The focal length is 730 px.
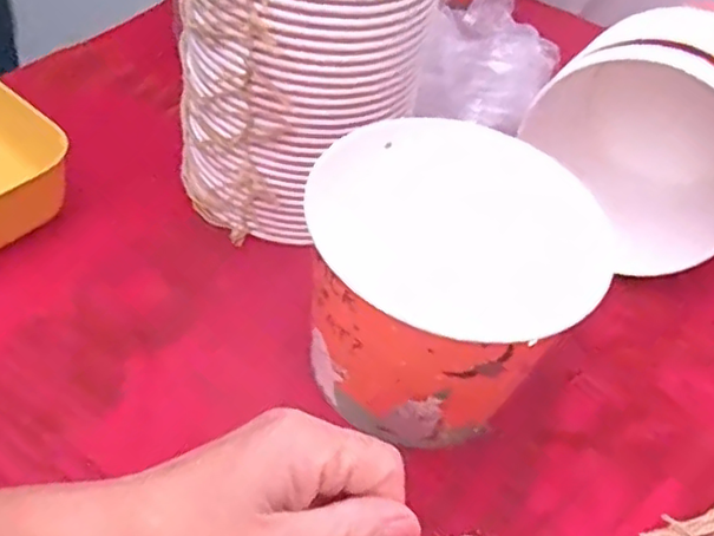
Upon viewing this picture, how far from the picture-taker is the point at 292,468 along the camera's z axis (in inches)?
10.14

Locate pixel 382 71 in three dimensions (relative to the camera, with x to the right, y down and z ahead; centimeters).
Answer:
(1.7, -12.6, 47.0)

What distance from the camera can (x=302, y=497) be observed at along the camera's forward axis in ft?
0.86

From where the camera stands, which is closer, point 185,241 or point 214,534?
point 214,534

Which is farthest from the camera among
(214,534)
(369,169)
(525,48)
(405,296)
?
(525,48)

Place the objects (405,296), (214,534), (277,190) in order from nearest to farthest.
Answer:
(214,534) → (405,296) → (277,190)

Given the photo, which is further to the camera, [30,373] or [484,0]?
[484,0]

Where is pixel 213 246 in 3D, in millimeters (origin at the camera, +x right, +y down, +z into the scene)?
(-105, -16, 528)

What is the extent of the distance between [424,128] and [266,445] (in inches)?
9.90

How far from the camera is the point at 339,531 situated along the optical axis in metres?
0.26

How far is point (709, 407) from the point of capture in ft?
1.70

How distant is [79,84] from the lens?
63.0 cm

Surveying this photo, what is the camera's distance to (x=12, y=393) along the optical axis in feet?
1.41

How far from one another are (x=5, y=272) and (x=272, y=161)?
7.46 inches

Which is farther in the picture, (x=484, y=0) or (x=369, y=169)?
(x=484, y=0)

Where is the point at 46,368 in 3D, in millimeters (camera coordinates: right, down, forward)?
(-189, 62, 440)

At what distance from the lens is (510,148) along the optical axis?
17.29 inches

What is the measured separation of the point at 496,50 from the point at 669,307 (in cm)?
23.9

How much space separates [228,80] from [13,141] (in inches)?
6.63

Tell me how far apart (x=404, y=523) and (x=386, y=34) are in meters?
0.29

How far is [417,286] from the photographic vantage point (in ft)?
1.19

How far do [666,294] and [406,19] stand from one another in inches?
11.66

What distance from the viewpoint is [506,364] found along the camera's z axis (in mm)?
373
